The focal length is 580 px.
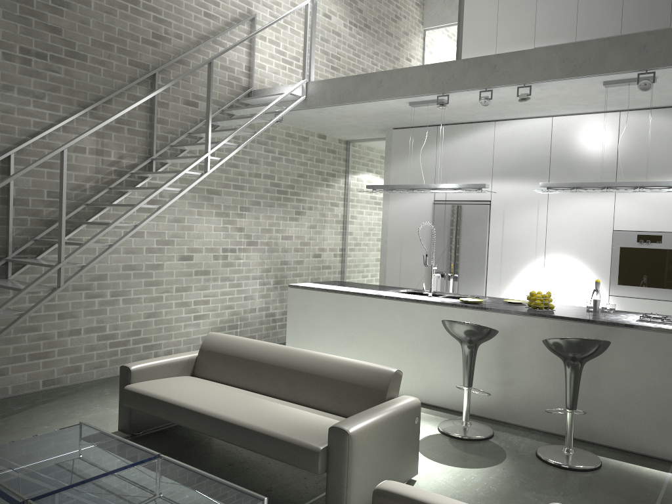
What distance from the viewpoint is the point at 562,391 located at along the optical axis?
4.71 meters

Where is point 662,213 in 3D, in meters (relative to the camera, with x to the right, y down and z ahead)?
(3.34, -0.39, 5.95)

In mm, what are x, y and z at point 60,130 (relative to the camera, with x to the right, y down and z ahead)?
(-2545, -1119, 5379)

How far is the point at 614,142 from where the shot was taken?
20.4 feet

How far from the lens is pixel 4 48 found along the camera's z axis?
16.2ft

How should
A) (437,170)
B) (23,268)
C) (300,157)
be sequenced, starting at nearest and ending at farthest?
1. (23,268)
2. (437,170)
3. (300,157)

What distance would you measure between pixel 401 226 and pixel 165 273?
3.12 metres

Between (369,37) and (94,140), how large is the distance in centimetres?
530

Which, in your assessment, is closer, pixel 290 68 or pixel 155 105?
pixel 155 105

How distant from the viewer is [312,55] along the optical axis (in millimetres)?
6730

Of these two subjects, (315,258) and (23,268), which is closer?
(23,268)

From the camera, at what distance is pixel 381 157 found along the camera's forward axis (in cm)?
869

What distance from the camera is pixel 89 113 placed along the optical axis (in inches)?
220

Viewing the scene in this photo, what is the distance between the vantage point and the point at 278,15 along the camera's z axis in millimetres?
7647

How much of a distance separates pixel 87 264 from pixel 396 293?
115 inches

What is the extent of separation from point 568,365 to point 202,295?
422 centimetres

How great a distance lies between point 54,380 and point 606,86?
18.7 ft

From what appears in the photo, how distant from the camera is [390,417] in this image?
343cm

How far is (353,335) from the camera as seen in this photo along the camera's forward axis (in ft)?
19.4

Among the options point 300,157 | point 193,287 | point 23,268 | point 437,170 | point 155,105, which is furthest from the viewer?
point 300,157

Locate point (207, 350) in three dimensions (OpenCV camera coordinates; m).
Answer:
(-1.04, 0.80, 4.69)

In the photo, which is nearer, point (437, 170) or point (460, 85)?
point (460, 85)

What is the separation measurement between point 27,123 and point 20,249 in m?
1.11
